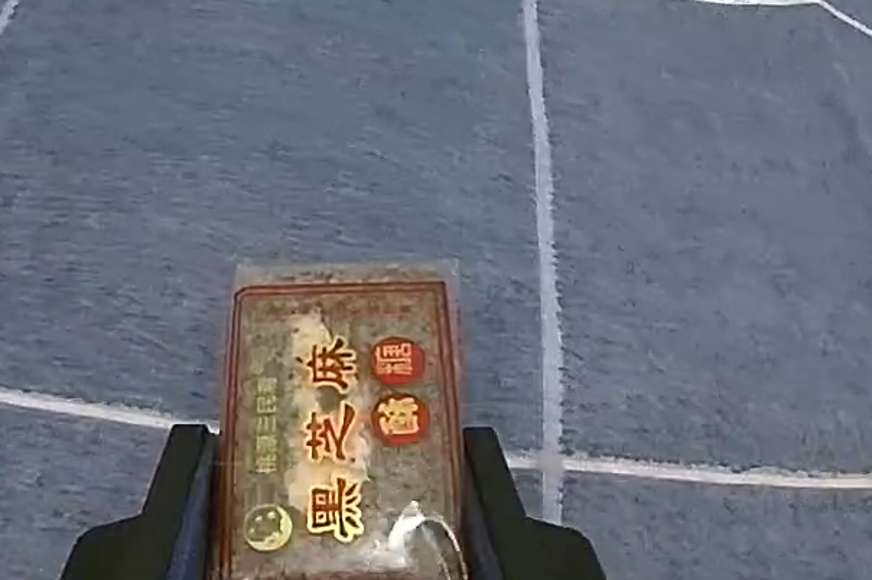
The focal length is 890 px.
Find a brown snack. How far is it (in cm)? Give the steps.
Position in the image: (338, 507)
Edge pixels: (221, 455), (461, 455)
Size in the image = 461 - 221 = 240 px
Real size ≈ 2.9 cm
Depth = focal length × real size / size in the image = 890 × 2.9 / 240 = 10.8 cm
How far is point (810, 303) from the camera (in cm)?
14.7
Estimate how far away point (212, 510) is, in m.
0.10
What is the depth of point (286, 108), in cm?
17.8
